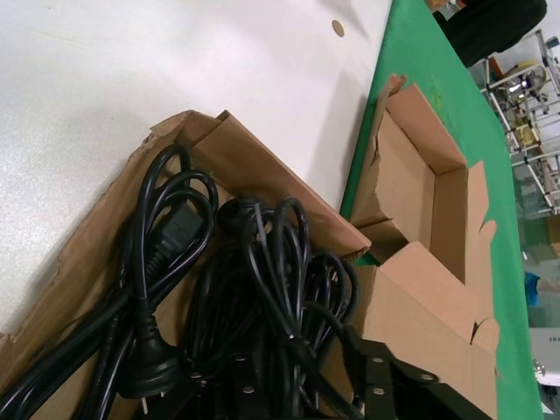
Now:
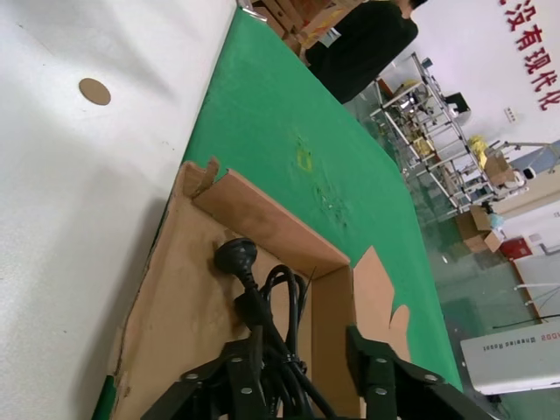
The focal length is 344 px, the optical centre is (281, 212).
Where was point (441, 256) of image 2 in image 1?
[521, 252]
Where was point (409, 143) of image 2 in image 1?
[511, 130]
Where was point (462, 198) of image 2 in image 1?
[558, 198]
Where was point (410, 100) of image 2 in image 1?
[522, 83]
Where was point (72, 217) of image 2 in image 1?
[334, 92]
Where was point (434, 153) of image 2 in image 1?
[537, 144]
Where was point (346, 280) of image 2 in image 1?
[463, 175]
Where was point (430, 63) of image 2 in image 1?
[556, 43]
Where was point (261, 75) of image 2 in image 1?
[413, 32]
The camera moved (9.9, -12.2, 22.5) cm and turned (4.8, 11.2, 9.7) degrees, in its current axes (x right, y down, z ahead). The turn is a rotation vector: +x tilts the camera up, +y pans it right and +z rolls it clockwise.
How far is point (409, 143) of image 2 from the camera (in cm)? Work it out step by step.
In image 1: (511, 130)
Lens distortion: small
With the camera's turn undone = (511, 130) rotated by (-4.8, -11.2, -9.7) degrees = (409, 138)
Disparity in y = 138 - 143 = -5 px, too small to triangulate
Depth: about 438.3 cm
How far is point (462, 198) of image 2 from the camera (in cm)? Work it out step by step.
In image 1: (558, 198)
Lens distortion: small
With the camera's turn undone = (558, 198) rotated by (-4.8, -11.2, -9.7) degrees = (457, 191)
Disparity in y = 191 - 198 = -7 px, too small to triangulate
Depth: about 512.1 cm
